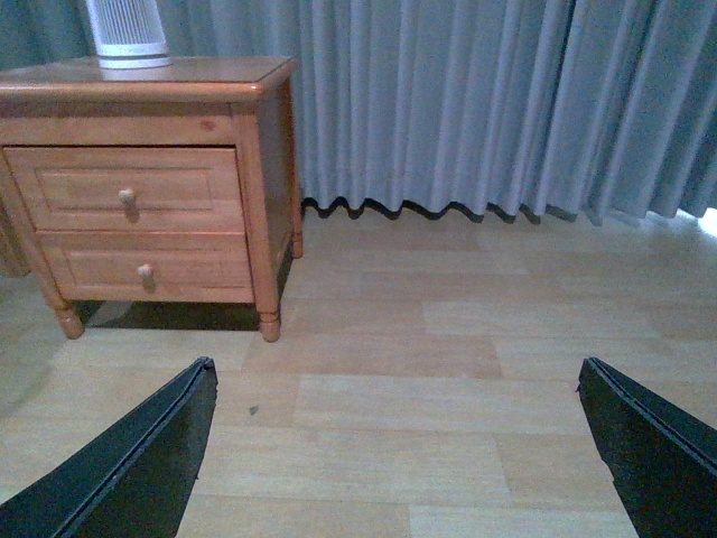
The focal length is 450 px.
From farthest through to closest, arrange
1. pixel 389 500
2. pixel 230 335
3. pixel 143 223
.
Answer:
pixel 230 335 > pixel 143 223 > pixel 389 500

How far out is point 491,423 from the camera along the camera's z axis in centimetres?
75.2

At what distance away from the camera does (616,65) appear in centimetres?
103.6

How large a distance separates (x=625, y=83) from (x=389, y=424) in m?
1.003

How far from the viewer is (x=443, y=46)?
1.053 meters

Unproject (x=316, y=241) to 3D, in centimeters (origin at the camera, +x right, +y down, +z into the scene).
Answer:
(-12.5, -9.7, 131.6)

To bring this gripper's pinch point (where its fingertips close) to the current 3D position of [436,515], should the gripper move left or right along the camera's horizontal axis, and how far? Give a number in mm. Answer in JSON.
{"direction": "right", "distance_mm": 99}

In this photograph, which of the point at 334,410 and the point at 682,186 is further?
the point at 682,186

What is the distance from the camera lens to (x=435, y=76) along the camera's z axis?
1092 millimetres

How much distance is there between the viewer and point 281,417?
2.497ft

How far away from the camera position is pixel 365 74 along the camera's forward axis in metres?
1.091

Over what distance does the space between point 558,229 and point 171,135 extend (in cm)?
114.1

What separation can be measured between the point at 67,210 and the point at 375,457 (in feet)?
2.164

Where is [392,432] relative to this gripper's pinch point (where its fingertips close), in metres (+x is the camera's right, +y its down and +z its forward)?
(0.048, 0.238, 0.634)

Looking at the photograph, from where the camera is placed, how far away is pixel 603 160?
121.9 cm

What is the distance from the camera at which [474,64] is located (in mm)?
1071

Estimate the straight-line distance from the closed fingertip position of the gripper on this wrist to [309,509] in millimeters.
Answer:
606

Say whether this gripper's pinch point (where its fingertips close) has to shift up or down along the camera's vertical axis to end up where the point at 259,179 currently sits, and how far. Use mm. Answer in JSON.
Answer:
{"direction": "up", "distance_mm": 179}

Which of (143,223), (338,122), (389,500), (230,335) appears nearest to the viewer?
(389,500)

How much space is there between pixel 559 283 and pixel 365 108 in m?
0.663

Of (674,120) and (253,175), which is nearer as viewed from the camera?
(253,175)

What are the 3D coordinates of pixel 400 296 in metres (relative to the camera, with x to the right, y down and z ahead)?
(0.100, 0.053, 1.073)

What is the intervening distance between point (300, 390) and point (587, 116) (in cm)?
96.6

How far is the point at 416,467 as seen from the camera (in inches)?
26.60

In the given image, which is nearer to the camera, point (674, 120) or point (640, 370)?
point (640, 370)

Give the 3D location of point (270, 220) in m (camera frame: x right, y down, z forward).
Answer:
(-0.160, -0.098, 0.810)

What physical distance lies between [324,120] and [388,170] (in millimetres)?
218
